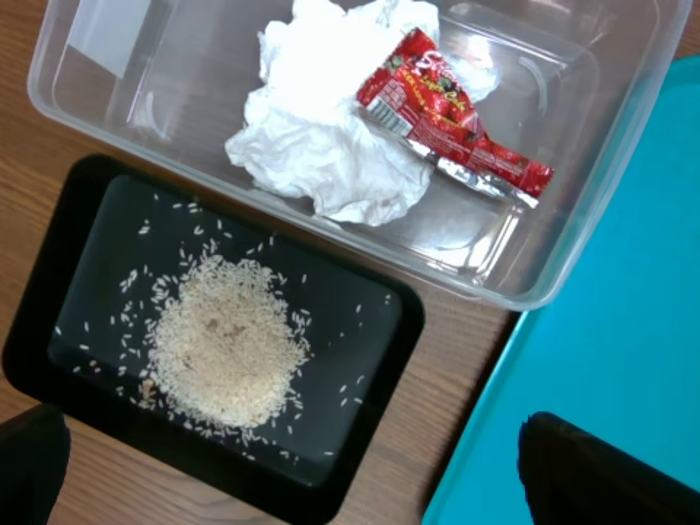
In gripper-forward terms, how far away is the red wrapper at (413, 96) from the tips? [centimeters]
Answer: 25.9 centimeters
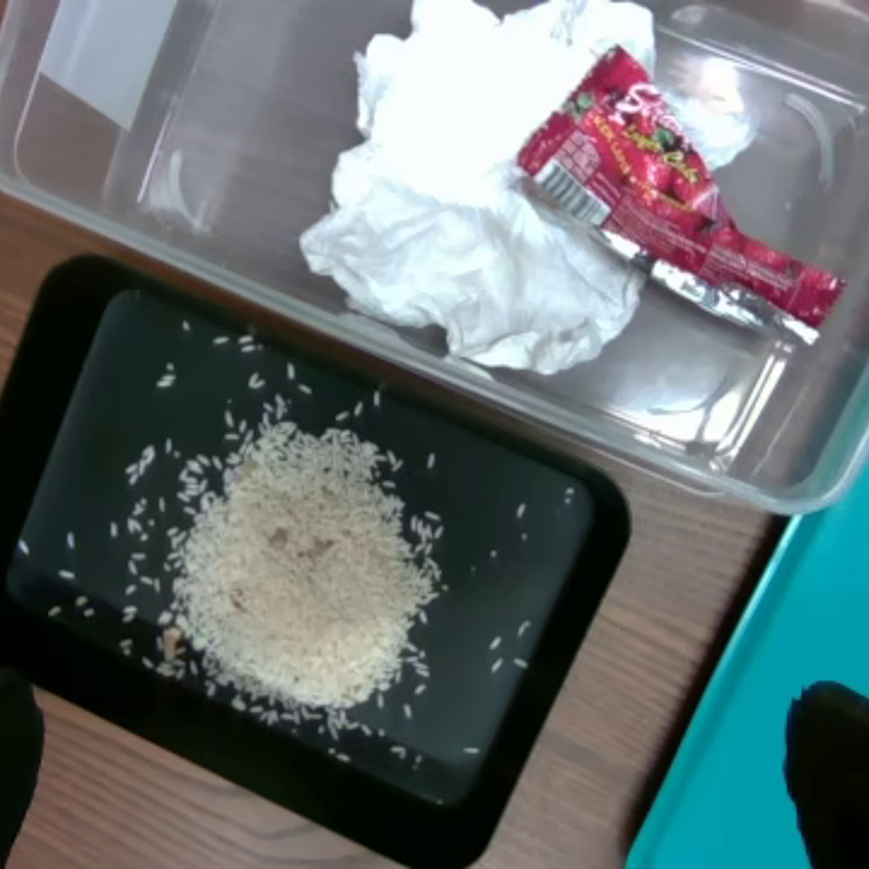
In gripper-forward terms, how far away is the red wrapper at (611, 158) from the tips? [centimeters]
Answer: 26.0 centimeters
